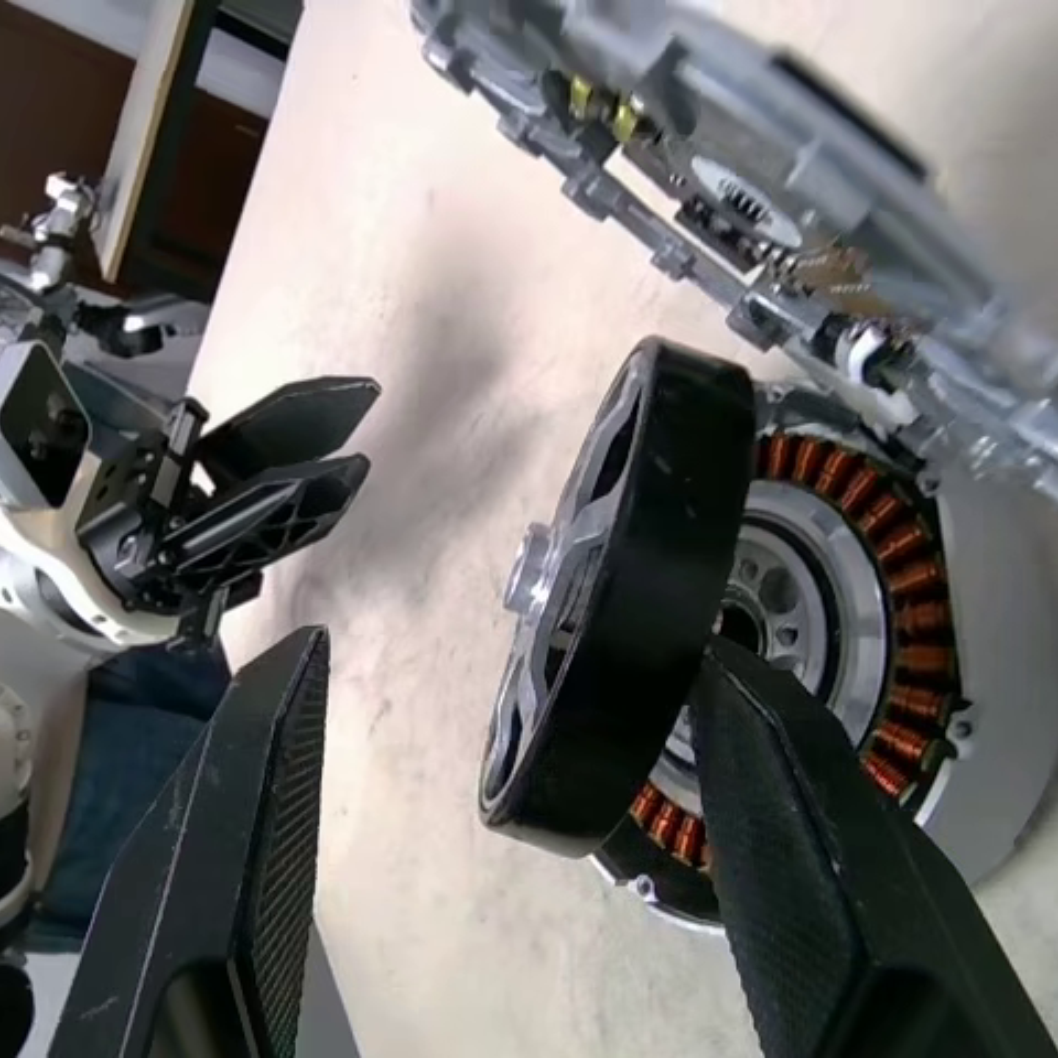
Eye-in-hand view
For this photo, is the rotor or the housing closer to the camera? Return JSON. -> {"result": "rotor"}
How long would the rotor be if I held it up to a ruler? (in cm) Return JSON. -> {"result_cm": 5.8}
